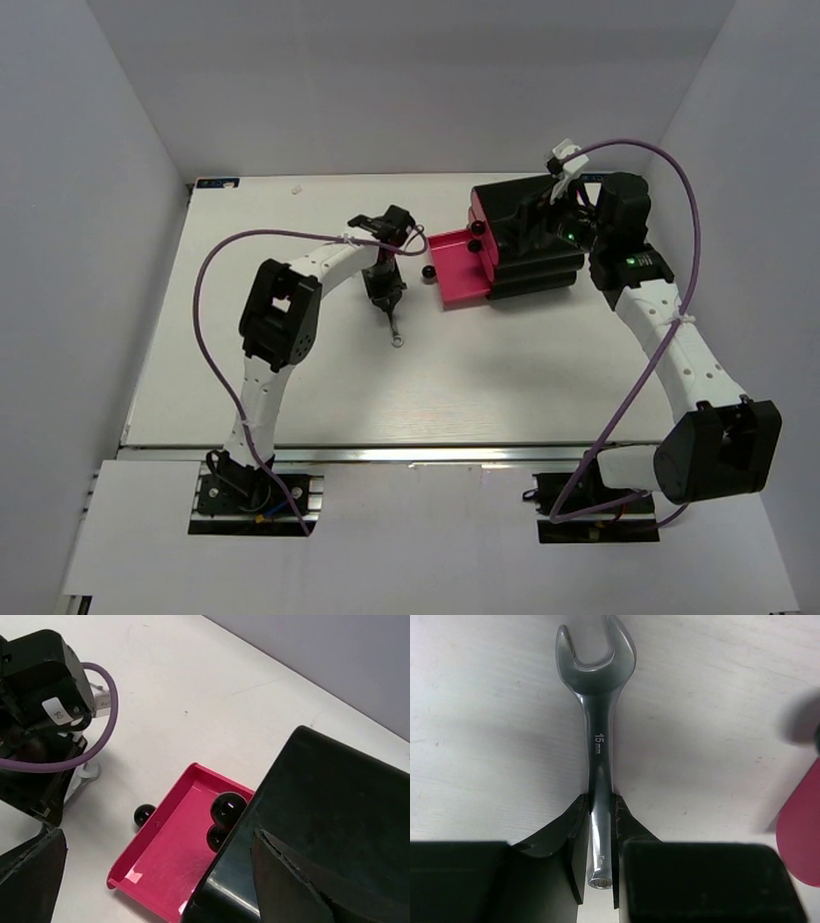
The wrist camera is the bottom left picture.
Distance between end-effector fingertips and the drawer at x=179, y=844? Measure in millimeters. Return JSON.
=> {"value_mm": 300}
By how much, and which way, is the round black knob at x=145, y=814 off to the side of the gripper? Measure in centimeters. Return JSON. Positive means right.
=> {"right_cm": -2.8}
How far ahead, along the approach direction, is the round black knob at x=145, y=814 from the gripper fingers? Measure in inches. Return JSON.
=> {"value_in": 7.2}
